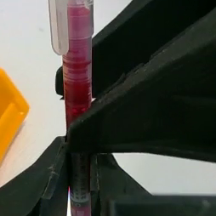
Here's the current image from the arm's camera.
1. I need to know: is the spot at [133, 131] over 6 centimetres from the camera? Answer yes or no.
Yes.
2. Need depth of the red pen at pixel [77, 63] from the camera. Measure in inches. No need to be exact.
Somewhere near 4 inches.
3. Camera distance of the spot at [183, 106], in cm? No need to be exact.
11 centimetres, roughly.
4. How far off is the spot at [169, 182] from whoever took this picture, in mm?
About 443 millimetres from the camera.
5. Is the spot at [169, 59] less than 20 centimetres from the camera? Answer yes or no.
Yes.
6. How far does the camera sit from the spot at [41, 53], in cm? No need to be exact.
52 centimetres, roughly.
